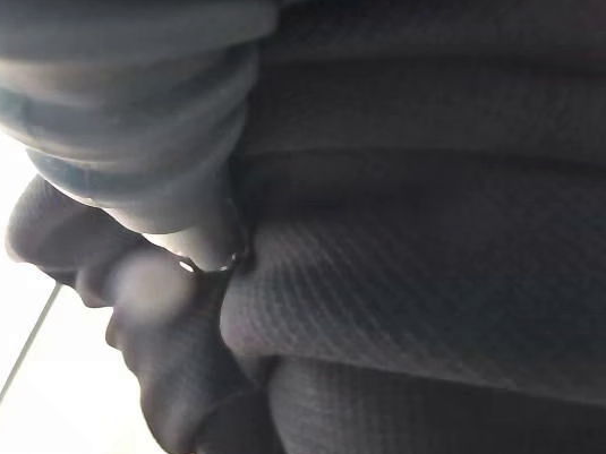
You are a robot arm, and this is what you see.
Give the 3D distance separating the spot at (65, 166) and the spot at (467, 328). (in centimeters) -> About 7.4 centimeters
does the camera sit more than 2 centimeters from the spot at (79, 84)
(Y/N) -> Y
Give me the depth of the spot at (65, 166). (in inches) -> About 2.4 inches
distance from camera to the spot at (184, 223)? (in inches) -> About 2.6 inches
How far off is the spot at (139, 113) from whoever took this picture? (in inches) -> About 2.0 inches
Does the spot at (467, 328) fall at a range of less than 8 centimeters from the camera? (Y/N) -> Y
